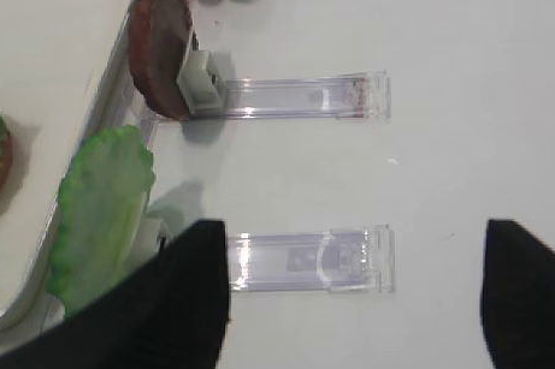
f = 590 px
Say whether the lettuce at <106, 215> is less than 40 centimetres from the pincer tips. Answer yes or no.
yes

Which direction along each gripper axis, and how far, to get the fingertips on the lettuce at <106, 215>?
left: 10.7 centimetres, down: 5.8 centimetres, forward: 12.1 centimetres

